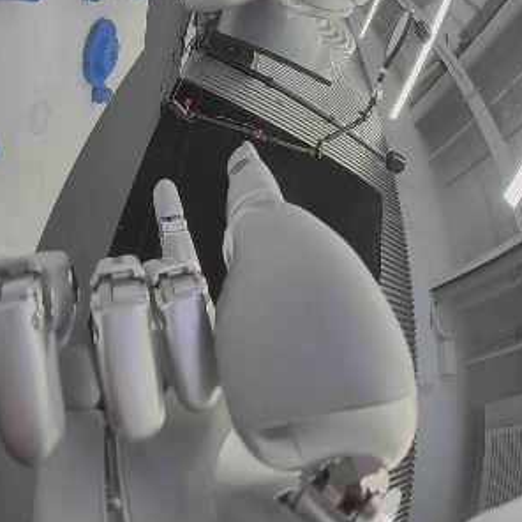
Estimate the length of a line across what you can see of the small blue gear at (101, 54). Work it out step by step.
True size ≈ 6.1 cm
Edge pixels: (101, 18), (101, 85)
Size in the image = 85 - 18 = 67 px
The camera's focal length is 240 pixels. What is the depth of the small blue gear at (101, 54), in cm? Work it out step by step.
Depth = focal length * true size / size in the image = 240 * 6.1 / 67 = 21.9 cm
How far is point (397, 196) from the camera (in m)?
1.783
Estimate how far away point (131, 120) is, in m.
0.432
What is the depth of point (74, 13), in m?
0.148
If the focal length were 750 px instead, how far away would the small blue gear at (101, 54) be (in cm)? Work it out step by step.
Depth = focal length * true size / size in the image = 750 * 6.1 / 67 = 68.3 cm
